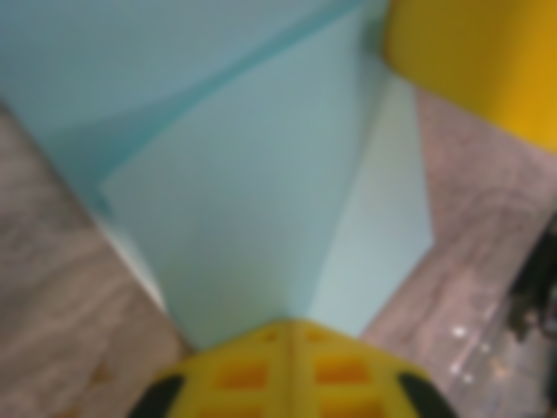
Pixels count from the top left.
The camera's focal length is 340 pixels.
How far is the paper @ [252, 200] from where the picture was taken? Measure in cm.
7.8

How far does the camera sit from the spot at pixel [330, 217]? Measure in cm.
9.7

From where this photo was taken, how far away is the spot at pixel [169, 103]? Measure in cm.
6.0

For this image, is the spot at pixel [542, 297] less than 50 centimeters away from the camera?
yes

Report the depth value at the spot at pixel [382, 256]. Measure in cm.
12.0

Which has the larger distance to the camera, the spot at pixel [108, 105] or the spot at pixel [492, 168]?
spot at pixel [492, 168]

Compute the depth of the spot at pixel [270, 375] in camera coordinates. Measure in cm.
6.3

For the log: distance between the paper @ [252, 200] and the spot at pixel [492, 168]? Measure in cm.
15.2

